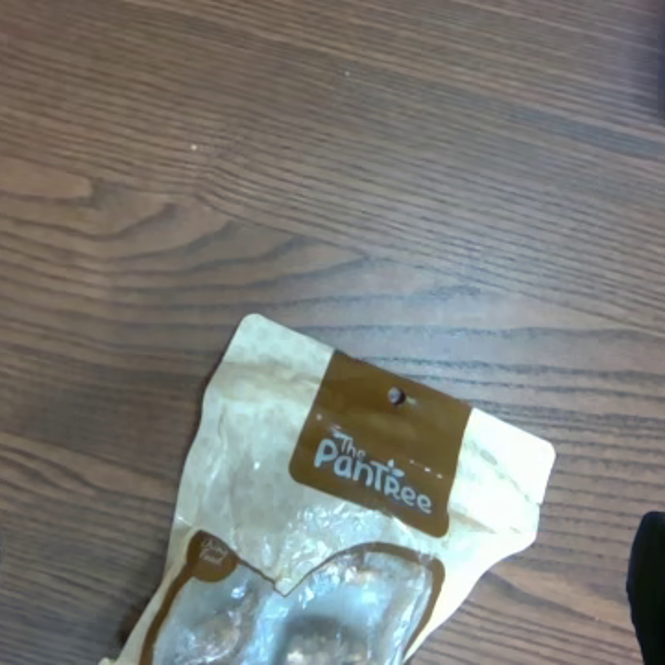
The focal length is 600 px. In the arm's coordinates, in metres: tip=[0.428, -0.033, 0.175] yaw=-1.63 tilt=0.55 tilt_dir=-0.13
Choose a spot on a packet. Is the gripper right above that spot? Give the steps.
Packet: pixel (362, 488)
Going straight down, the gripper lands at: (285, 443)
Offset right in the picture ≈ 0.035 m
Offset up in the picture ≈ -0.019 m
Picture right, in the arm's axes = (cos(yaw), sin(yaw)) = (cos(-1.63), sin(-1.63)) = (-0.059, -0.998)
Picture up, in the arm's axes = (-sin(yaw), cos(yaw)) = (0.998, -0.059)
Move = offset right × picture right + offset up × picture up = 0.035 × (-0.059, -0.998) + (-0.019) × (0.998, -0.059) = (-0.021, -0.034) m
New position = tip + move = (0.428, -0.033) + (-0.021, -0.034) = (0.407, -0.067) m
Length of the move = √((-0.021)² + (-0.034)²) = 0.040 m
Lined up (within 0.02 m)? 0.040 ≥ 0.02, so no
